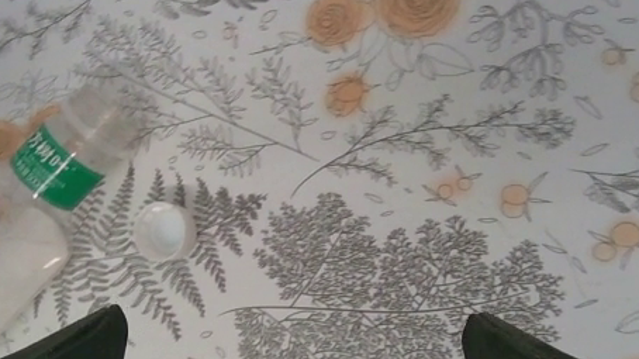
### gripper goes 9 cm forward, fingertips short of the small white cap seen at x=163, y=231?
[a] Yes
[b] No
a

### Which side should the gripper move toward to increase its distance from the small white cap seen at x=163, y=231?
[a] left
[b] right
b

